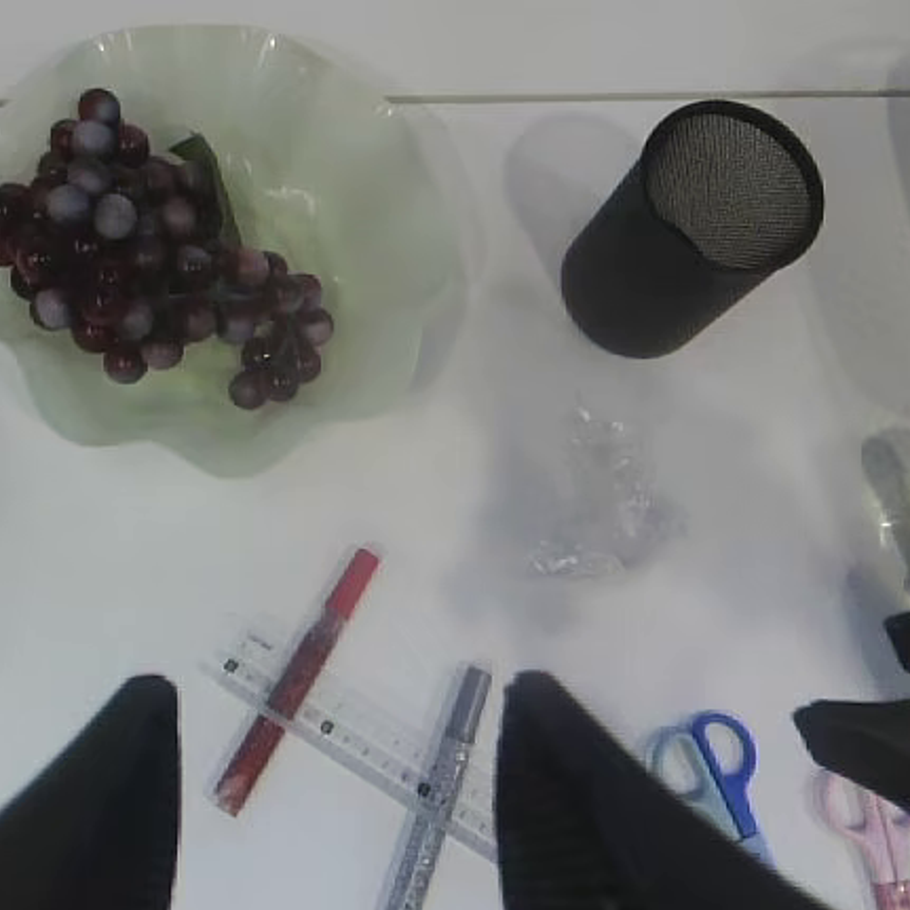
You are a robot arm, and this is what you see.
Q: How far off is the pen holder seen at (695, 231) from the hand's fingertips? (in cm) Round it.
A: Something like 43 centimetres.
